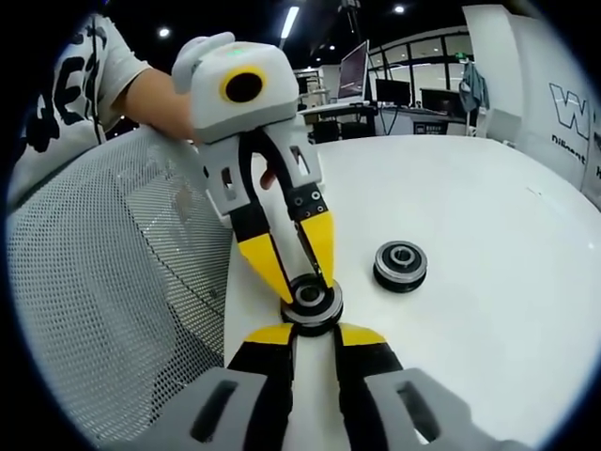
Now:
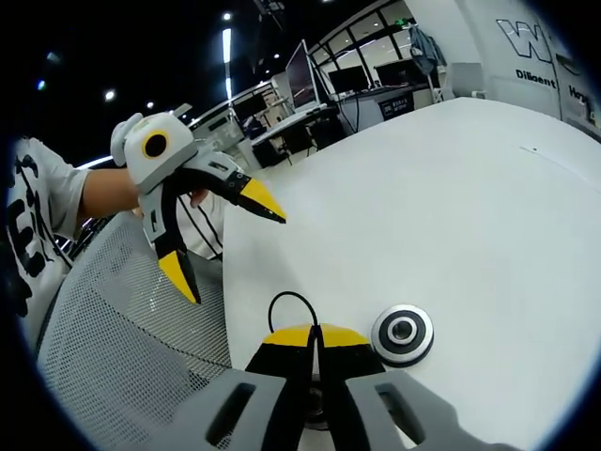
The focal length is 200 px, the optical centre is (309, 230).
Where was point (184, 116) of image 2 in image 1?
hidden
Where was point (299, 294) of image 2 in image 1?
hidden
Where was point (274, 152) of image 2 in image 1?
hidden
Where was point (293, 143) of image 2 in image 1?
[320, 134]
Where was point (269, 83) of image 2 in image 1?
[316, 71]
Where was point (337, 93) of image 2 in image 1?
[378, 101]
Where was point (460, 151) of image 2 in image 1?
[473, 173]
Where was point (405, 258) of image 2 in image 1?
[409, 222]
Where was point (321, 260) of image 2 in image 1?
[338, 208]
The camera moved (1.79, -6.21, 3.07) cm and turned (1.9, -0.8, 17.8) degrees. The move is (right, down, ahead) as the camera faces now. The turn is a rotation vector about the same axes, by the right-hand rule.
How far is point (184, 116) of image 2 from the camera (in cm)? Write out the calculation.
In image 1: hidden, so can't triangulate
Estimated depth ≈ 347.2 cm
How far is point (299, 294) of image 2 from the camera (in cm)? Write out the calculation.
In image 1: hidden, so can't triangulate
Estimated depth ≈ 19.0 cm
